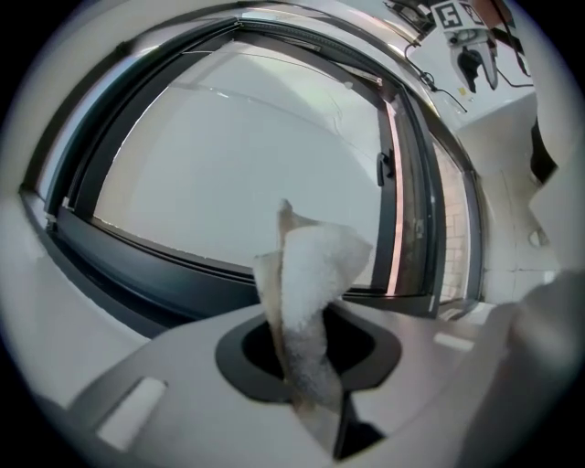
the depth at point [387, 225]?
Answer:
approx. 32.4 cm
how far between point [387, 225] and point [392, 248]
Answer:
approx. 6.2 cm
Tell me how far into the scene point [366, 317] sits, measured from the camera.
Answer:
approx. 6.7 cm
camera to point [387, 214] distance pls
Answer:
approx. 32.9 cm
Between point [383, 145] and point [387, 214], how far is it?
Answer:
approx. 25.3 cm
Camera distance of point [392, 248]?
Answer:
approx. 30.2 cm
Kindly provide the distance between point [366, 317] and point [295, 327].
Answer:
approx. 4.2 cm
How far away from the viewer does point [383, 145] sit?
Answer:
approx. 37.7 cm
